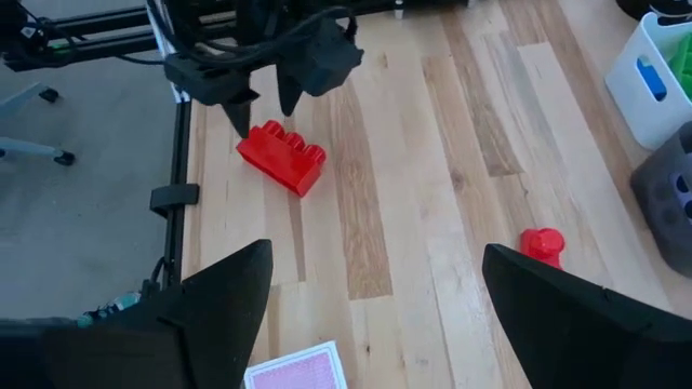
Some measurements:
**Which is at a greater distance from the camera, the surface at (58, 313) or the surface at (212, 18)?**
surface at (58, 313)

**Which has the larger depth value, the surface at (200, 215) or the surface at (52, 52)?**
surface at (52, 52)

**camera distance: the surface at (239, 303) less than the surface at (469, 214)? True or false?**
true

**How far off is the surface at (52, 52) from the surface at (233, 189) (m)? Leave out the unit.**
0.376

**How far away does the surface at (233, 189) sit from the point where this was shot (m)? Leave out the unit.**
0.428

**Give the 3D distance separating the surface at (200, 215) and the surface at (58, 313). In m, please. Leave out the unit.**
1.292

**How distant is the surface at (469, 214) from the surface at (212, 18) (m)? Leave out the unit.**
0.469

